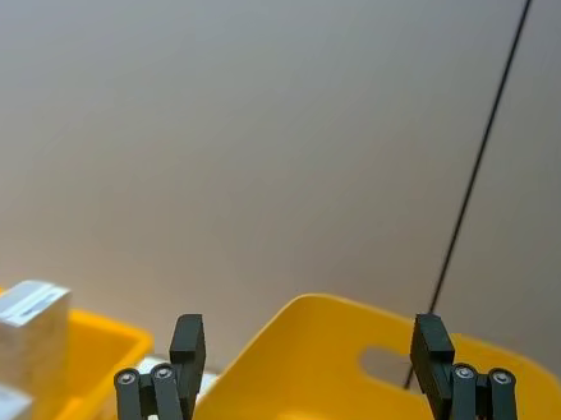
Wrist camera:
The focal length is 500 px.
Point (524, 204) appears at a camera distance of 40.2 cm.
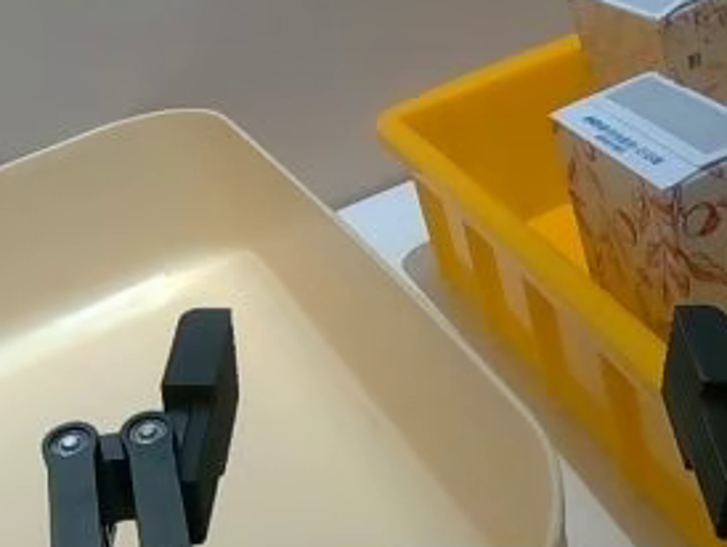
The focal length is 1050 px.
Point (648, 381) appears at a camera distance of 24.0 cm.
